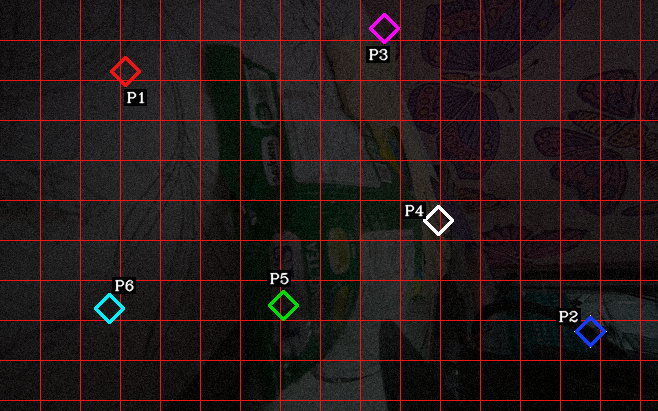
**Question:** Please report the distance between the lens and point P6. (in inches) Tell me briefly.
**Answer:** 2.8 inches from the camera.

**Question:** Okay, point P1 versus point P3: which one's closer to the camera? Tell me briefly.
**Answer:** Point P1, by the look of it.

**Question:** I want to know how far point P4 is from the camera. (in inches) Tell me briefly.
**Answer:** Around 11.2 inches.

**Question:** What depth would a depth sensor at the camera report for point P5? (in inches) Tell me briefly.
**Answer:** Approximately 3.3 inches.

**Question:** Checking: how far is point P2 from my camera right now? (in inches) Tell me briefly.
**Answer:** 7.5 inches or so.

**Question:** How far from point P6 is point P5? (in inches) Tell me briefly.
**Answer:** About 2.1 inches apart.

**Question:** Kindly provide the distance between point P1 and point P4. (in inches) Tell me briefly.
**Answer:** About 12.0 inches, straight-line.

